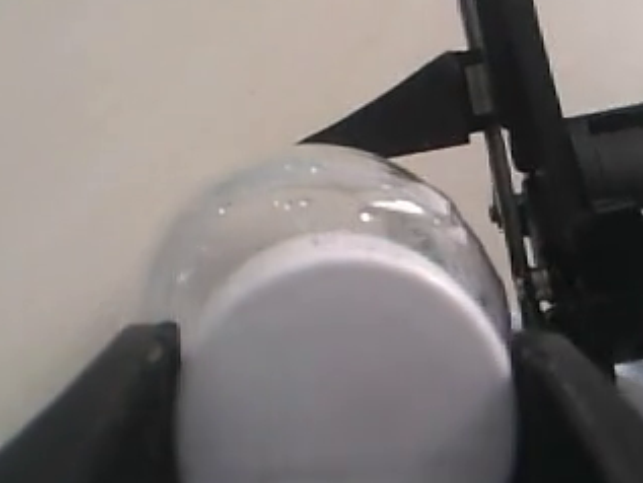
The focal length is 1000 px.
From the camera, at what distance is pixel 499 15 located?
0.254m

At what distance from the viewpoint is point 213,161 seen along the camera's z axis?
36.4 cm

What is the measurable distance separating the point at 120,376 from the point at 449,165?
0.924 ft

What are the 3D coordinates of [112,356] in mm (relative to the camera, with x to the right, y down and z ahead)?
(-22, 12, 108)

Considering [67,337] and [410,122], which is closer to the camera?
[410,122]

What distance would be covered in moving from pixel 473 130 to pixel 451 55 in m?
0.021

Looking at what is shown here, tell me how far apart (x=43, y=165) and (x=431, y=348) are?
27.7cm

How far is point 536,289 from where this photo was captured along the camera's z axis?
243 millimetres

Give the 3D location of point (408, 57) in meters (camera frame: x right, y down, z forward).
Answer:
(0.034, -0.072, 0.389)

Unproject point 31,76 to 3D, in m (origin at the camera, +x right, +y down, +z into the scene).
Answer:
(-0.108, -0.061, 0.369)

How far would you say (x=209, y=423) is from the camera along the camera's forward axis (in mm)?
107

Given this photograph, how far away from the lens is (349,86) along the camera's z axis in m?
0.381

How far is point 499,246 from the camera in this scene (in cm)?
36.1

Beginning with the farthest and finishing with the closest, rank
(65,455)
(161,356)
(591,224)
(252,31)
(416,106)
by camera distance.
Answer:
(252,31), (416,106), (591,224), (161,356), (65,455)

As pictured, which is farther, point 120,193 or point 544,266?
point 120,193

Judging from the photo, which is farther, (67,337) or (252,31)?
(252,31)

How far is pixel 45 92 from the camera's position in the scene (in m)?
0.367

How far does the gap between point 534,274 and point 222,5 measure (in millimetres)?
199

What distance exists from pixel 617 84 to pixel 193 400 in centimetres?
32.5

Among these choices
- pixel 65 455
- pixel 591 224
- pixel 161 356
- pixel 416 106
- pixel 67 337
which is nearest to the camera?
pixel 65 455

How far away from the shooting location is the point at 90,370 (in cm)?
10.5

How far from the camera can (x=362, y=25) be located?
392 mm

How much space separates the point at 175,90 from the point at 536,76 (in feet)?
0.542
